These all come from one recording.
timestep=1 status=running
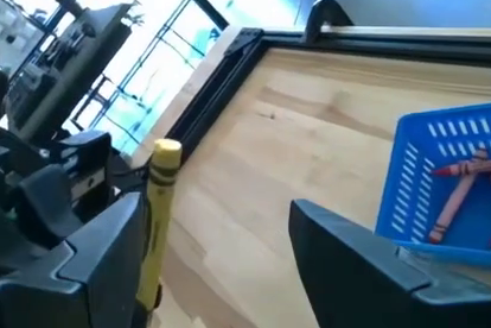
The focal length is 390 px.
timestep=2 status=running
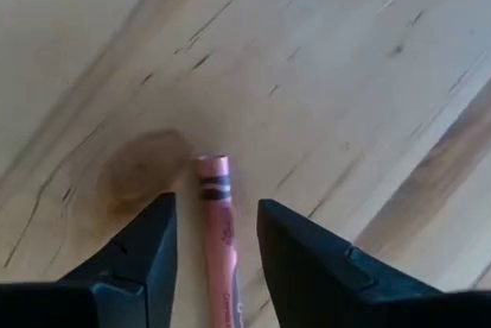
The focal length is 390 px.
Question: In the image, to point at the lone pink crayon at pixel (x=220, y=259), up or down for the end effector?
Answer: Down.

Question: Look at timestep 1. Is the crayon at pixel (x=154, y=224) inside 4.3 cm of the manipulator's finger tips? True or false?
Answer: True.

